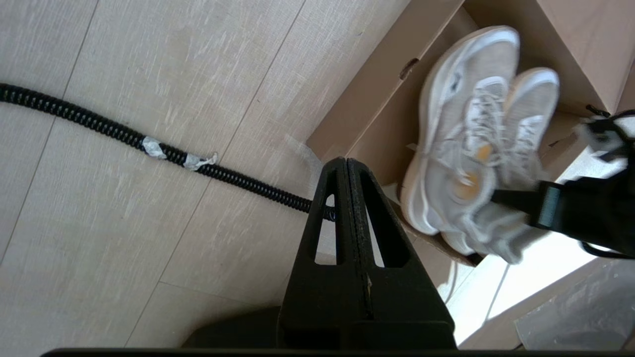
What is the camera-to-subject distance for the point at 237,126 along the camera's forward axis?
1.552 ft

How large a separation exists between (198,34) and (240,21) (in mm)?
58

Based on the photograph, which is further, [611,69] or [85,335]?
[85,335]

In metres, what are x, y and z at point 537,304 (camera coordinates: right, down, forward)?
(0.514, 0.287, 0.733)

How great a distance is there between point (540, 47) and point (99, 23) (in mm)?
557

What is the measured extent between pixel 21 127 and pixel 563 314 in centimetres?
112.2

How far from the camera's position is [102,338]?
562 millimetres

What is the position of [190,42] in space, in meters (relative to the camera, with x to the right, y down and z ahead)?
(-0.162, -0.181, 0.417)

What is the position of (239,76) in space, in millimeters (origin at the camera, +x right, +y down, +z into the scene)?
(-106, -146, 448)

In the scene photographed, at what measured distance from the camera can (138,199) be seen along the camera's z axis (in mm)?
482

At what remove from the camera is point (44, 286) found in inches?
19.64

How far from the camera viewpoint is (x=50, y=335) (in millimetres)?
534

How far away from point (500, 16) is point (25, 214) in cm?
71.2

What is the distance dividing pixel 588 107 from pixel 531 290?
0.449m

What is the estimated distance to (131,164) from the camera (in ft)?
1.506

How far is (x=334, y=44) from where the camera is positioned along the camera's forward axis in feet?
1.533

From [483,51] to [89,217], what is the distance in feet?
1.920

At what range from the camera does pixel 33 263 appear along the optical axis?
481mm

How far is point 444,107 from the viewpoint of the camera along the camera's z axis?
0.402 meters

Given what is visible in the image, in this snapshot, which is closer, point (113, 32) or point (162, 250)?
point (113, 32)
